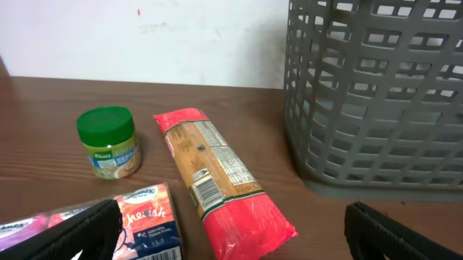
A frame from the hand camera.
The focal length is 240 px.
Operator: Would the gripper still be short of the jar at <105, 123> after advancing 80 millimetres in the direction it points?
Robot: yes
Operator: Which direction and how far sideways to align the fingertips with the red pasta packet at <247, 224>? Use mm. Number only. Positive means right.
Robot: 15
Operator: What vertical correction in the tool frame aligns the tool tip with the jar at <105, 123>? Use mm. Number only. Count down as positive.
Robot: 47
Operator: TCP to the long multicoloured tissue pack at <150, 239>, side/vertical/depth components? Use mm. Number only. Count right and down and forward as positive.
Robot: [-71, 101, 68]
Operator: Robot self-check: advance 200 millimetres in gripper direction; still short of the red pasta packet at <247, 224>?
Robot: no
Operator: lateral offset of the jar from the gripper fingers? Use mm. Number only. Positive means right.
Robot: -159
